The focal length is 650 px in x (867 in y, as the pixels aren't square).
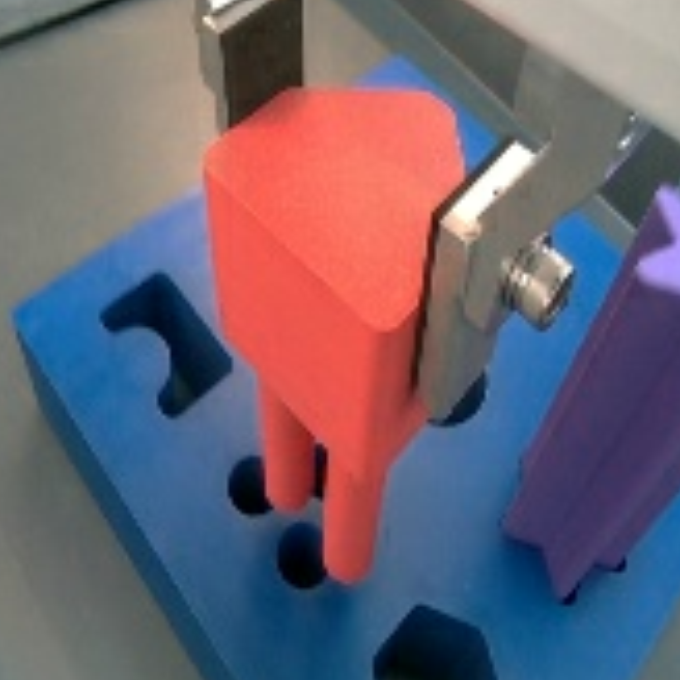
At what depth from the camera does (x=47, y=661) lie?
235 mm

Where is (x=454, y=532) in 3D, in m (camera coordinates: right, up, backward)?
(0.040, -0.051, -0.227)

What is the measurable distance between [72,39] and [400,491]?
326 mm

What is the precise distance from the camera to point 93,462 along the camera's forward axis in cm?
23.2

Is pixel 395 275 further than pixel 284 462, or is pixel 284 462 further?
pixel 284 462

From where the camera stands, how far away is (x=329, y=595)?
210mm

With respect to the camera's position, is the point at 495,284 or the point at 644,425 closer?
the point at 495,284

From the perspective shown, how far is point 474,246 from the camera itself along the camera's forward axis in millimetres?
108

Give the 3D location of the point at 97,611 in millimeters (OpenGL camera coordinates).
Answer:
(-96, -80, -247)

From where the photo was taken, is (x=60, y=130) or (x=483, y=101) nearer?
(x=60, y=130)

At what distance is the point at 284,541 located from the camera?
0.733ft

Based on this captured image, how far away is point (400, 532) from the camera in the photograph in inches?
8.85

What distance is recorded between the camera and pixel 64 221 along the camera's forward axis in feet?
1.125

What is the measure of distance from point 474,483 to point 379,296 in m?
0.134

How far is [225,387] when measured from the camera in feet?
0.802

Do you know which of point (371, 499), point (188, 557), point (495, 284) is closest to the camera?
point (495, 284)

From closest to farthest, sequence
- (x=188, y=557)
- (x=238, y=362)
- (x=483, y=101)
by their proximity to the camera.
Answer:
(x=188, y=557)
(x=238, y=362)
(x=483, y=101)

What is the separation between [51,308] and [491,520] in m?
0.179

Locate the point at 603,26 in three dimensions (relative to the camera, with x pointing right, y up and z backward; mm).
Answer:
(28, 25, -71)

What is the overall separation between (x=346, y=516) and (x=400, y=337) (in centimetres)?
6.5

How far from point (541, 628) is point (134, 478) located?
144 mm

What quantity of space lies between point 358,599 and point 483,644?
4.3 centimetres

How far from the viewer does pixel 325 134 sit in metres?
0.145
